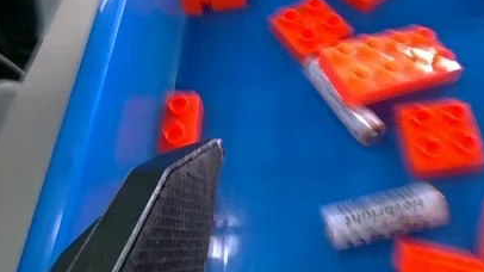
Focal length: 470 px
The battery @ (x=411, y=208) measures 18 millimeters across.
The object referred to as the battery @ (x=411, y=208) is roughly 49 millimeters long.
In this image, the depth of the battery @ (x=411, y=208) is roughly 183 millimeters.
